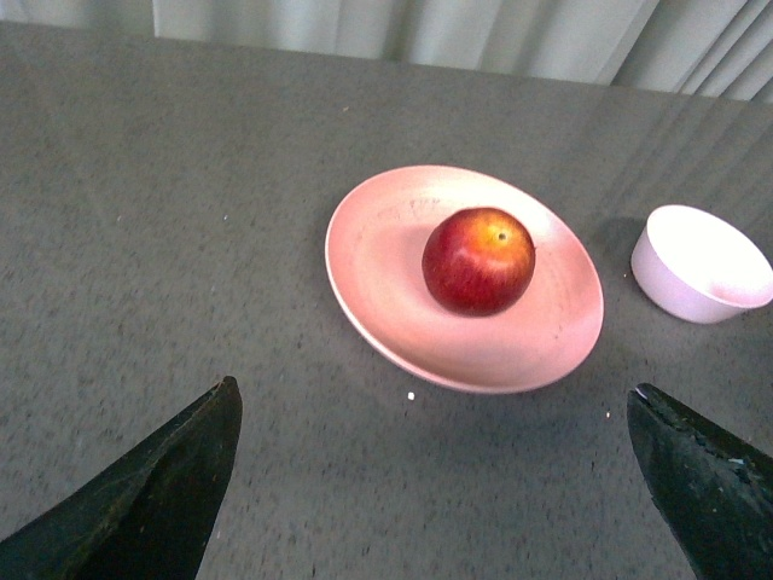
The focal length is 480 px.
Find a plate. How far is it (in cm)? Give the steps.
Pixel: (519, 349)
Edges: (334, 215), (593, 345)
Size in pixels = sqrt((593 - 334)^2 + (345 - 215)^2) = 290 px
Actual size ≈ 21.6 cm
Depth = focal length * actual size / size in pixels = 480 * 21.6 / 290 = 35.8 cm
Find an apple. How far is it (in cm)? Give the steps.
Pixel: (478, 259)
Edges: (422, 261), (534, 261)
Size in pixels = 534 - 422 = 112 px
Actual size ≈ 7.9 cm
Depth = focal length * actual size / size in pixels = 480 * 7.9 / 112 = 33.9 cm
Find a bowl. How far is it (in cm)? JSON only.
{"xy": [696, 266], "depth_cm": 46.5}
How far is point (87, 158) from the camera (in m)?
0.395
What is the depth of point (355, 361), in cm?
32.7
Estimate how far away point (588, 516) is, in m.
0.292
